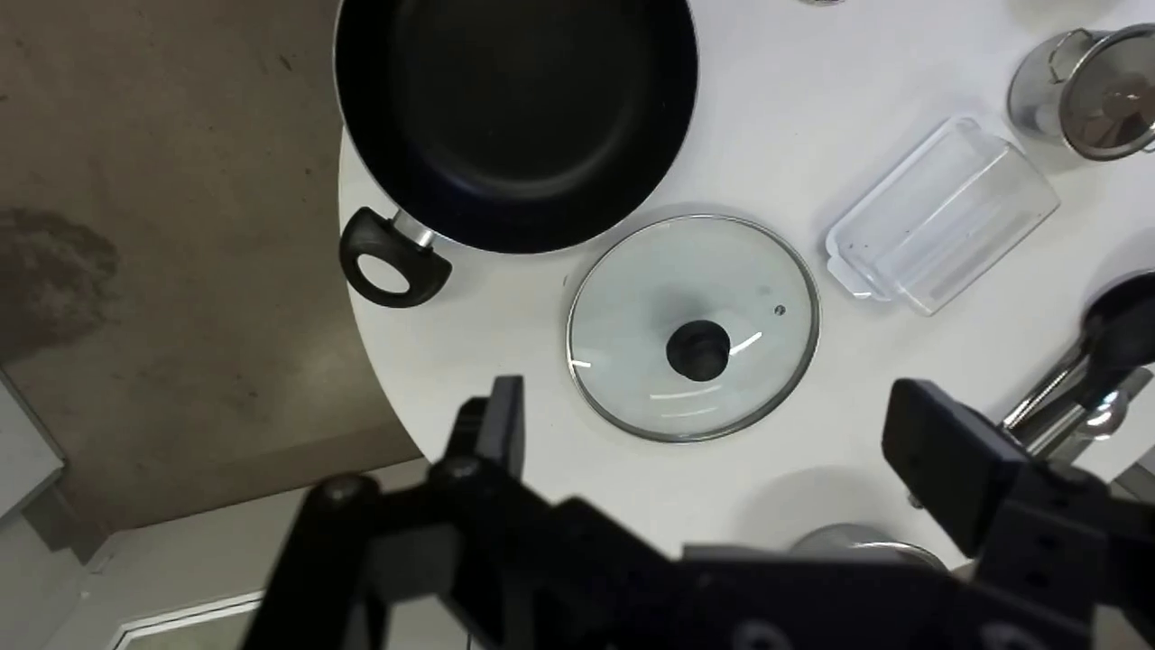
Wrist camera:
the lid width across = 9.7 inches
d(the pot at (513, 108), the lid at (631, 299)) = 8.0 inches
